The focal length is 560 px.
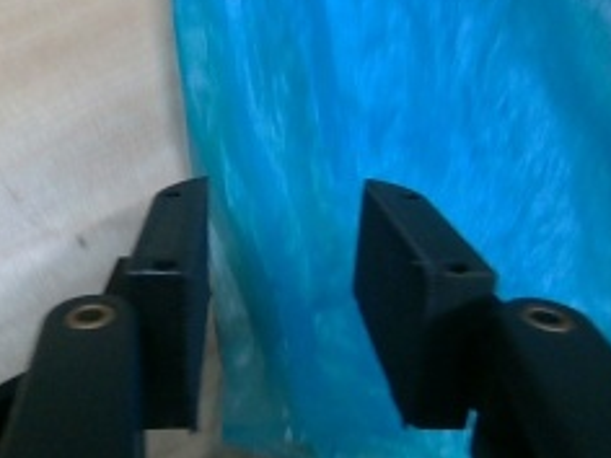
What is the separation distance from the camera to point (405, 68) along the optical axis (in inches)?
6.21

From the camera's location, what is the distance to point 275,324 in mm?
118

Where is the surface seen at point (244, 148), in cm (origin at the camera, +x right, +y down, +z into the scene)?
(-1.4, -1.9, 13.0)

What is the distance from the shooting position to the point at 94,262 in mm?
119

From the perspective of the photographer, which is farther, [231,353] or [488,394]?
[231,353]

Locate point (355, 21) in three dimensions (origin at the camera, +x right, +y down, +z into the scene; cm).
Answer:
(1.4, -5.8, 15.8)

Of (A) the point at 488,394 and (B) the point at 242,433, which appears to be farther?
(B) the point at 242,433

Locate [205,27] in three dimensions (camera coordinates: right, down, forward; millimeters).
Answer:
(-26, -52, 142)

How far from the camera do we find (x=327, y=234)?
0.428ft

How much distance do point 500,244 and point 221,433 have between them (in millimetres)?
82

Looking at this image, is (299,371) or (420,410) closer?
(420,410)

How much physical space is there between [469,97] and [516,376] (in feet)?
0.354

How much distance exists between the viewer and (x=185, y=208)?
9.2 centimetres

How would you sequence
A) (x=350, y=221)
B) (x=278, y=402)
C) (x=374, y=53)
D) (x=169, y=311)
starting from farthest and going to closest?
(x=374, y=53), (x=350, y=221), (x=278, y=402), (x=169, y=311)

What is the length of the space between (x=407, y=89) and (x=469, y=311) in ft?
0.295

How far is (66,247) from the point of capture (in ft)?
0.390

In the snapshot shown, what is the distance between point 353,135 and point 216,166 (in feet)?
0.121

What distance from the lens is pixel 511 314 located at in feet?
0.250

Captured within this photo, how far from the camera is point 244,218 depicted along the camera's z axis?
0.404 ft

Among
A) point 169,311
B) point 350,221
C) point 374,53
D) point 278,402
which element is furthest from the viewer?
point 374,53

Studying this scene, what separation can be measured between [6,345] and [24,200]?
0.032 m

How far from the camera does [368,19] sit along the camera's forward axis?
0.523ft

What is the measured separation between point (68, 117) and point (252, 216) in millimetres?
51
